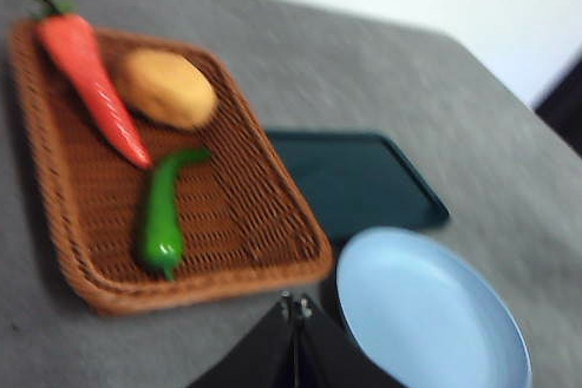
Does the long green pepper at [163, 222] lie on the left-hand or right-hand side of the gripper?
From the hand's current position, the long green pepper at [163, 222] is to the left.
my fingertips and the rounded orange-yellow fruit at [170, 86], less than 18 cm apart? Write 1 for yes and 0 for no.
0
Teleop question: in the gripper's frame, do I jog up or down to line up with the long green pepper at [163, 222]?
To aim directly at the long green pepper at [163, 222], the end effector must shift, in its own frame, down.
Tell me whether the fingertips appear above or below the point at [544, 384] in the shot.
The fingertips appear above the point at [544, 384] in the shot.
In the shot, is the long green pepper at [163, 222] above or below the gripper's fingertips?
The long green pepper at [163, 222] appears above the gripper's fingertips in the shot.
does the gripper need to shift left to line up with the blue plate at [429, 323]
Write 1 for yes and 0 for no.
0
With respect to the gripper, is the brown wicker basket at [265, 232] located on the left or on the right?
Relative to my fingers, the brown wicker basket at [265, 232] is on my left.
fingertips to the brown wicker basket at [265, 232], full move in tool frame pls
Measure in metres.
Measured from the fingertips in the tool frame, the brown wicker basket at [265, 232] lies 0.027 m to the left, 0.106 m down and 0.303 m forward.
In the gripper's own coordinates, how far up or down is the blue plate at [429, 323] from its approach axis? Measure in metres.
In gripper coordinates, the vertical correction needed to align with the blue plate at [429, 323] is 0.209 m down.
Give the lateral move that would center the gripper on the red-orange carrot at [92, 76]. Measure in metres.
Taken left-right from the claw, the red-orange carrot at [92, 76] is located 0.164 m to the left.
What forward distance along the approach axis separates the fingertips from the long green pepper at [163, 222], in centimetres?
Only counting the approach direction, the long green pepper at [163, 222] is forward of the fingertip plane by 25.1 cm.
